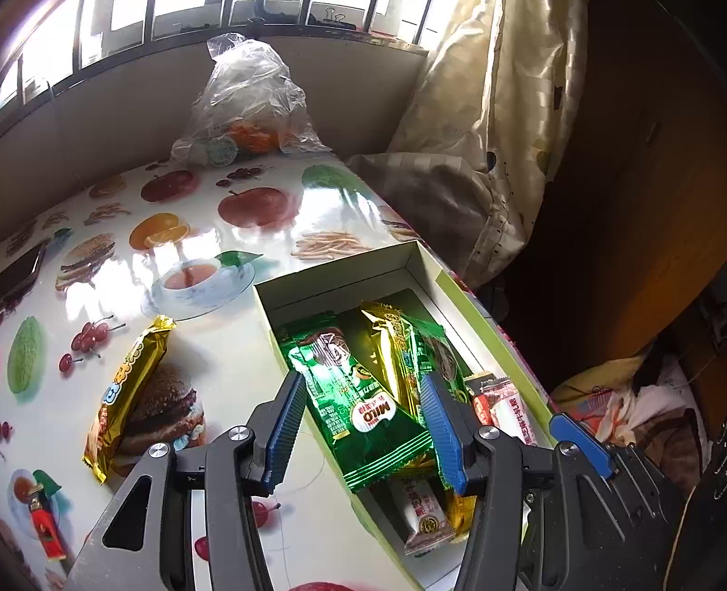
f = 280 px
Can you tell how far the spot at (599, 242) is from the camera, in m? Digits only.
0.573
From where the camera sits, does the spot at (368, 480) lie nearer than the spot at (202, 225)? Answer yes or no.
Yes
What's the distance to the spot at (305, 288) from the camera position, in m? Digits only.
0.215
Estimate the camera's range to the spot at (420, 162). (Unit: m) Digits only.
0.526
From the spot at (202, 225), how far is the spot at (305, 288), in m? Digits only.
0.157
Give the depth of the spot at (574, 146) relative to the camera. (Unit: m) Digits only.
0.482
